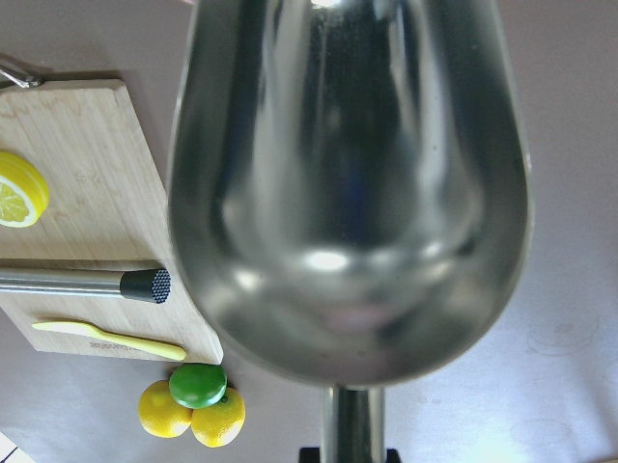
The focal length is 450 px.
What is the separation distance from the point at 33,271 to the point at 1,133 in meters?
0.143

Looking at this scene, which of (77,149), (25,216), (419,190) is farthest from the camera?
(25,216)

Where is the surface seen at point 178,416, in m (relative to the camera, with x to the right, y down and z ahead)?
(-0.159, 0.225, 0.538)

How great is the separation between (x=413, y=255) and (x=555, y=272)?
31.9 centimetres

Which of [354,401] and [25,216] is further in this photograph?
[25,216]

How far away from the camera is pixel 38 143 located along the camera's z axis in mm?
334

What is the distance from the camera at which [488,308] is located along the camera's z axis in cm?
12.6

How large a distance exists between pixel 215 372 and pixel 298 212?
17.66 inches

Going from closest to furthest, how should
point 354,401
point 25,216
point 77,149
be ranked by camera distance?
1. point 354,401
2. point 77,149
3. point 25,216

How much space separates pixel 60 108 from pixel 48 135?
29 millimetres

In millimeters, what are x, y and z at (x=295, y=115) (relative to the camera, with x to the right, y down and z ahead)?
(-4, -30, 116)

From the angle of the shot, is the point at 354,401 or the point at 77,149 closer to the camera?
the point at 354,401

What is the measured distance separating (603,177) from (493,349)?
210 mm

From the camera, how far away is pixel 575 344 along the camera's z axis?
426 millimetres

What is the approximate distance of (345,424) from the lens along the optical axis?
0.297 feet

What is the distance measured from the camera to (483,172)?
0.127m

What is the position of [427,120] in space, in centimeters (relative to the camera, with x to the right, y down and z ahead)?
(3.1, -3.0, 12.0)

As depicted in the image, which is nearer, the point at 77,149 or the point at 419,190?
the point at 419,190

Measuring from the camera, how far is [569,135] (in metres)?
0.291

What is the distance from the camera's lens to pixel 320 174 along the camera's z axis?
0.111 metres

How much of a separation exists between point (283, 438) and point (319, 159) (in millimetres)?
628

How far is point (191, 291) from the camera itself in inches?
4.19

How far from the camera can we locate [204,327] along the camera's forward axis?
0.462 meters
